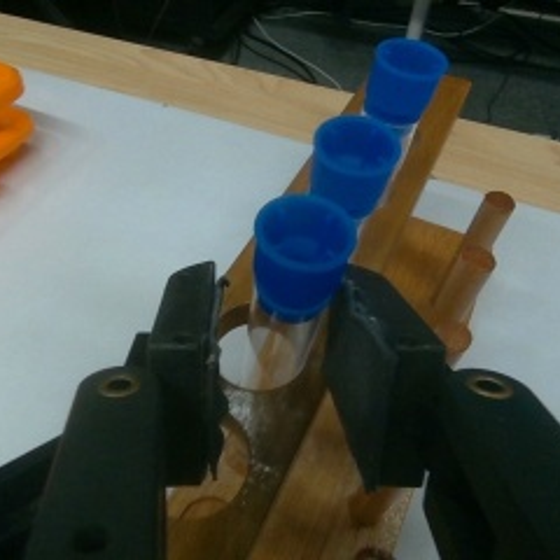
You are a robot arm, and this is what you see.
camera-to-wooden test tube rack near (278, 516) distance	15.6 centimetres.
